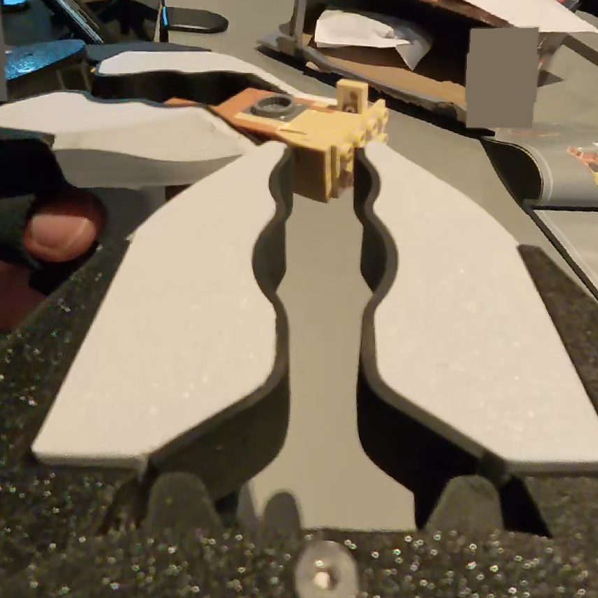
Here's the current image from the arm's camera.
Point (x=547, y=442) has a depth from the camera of 6.8 centimeters.
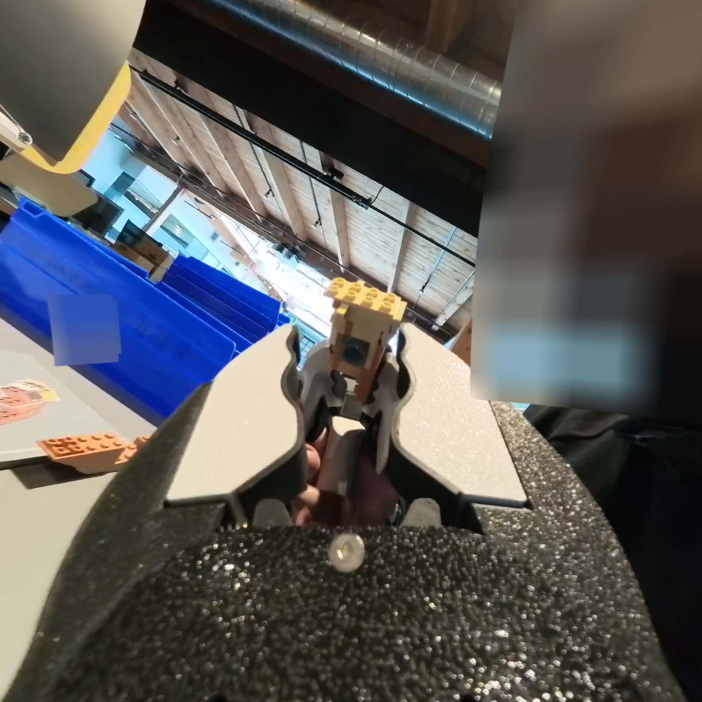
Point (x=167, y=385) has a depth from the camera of 30.3 centimeters.
